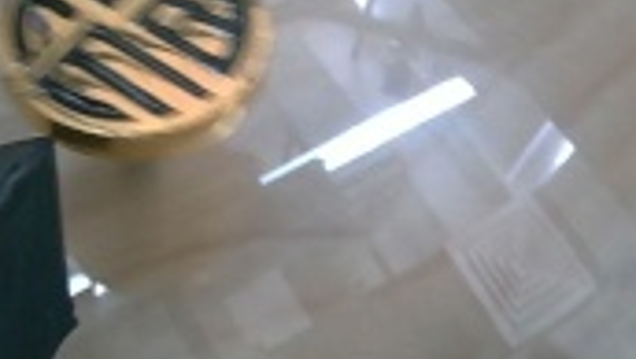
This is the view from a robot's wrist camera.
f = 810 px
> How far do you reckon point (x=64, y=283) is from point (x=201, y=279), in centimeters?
Roughly 2.9 centimeters.
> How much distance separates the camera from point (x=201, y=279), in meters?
Around 0.119 meters.
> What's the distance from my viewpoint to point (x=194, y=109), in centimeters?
Estimated at 9.4 centimeters.
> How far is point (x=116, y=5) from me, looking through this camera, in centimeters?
It's roughly 9.8 centimeters from the lens.
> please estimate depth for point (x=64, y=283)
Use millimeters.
About 93 millimeters from the camera.
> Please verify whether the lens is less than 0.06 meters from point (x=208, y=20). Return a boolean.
false
